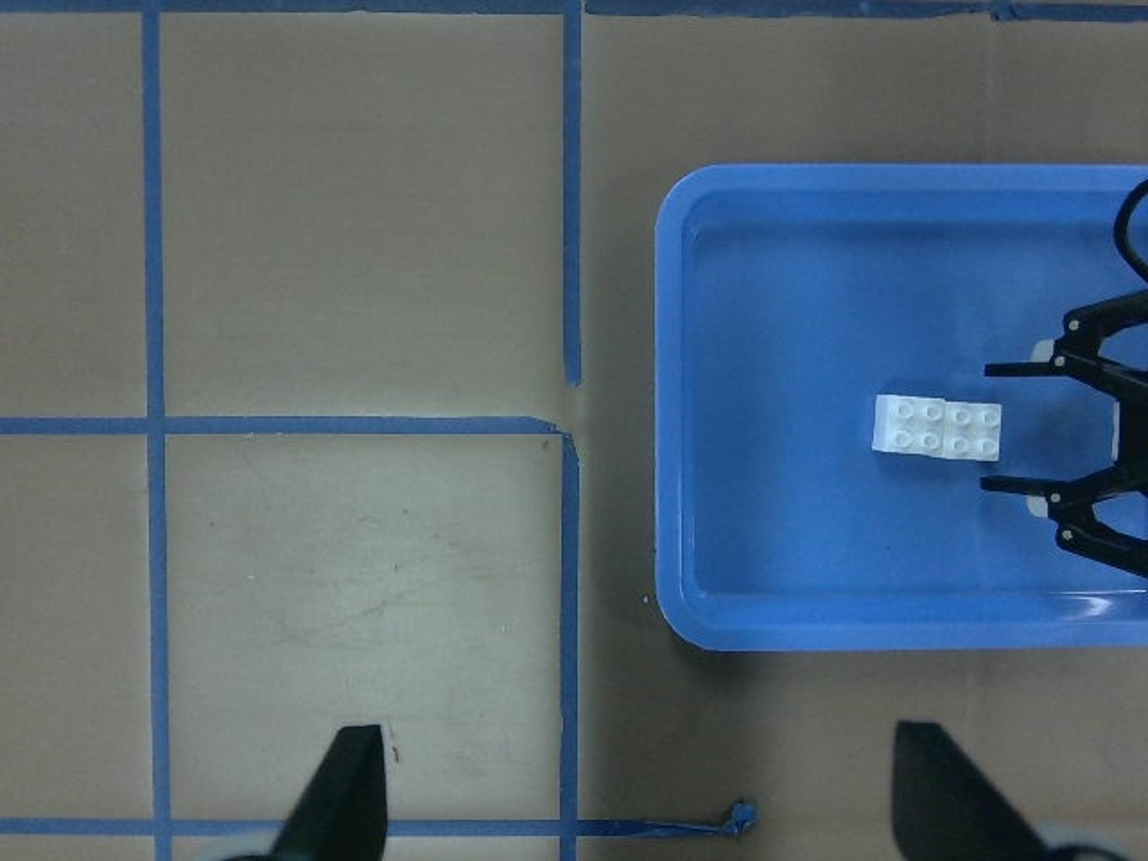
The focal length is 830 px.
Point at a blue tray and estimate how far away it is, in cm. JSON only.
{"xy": [822, 287], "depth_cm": 48.1}
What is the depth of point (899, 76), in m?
0.477
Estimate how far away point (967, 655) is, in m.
0.492
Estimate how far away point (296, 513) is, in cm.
48.4
